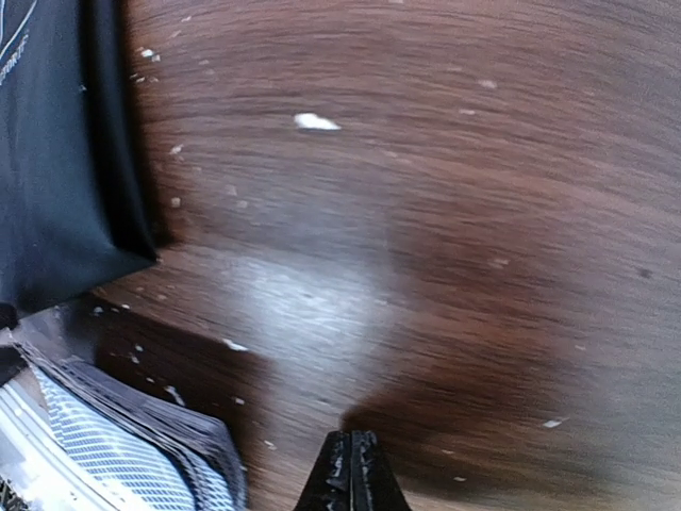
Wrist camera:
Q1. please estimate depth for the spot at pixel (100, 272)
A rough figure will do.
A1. 89 mm

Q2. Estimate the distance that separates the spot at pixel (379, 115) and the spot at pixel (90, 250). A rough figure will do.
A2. 86 mm

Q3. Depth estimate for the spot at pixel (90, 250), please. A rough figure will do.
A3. 86 mm

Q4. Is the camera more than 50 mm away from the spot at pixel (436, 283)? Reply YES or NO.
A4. YES

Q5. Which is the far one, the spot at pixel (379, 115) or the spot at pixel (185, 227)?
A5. the spot at pixel (185, 227)

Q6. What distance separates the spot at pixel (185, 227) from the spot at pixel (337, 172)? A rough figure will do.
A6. 47 mm

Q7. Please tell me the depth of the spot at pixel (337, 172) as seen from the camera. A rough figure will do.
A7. 78 mm

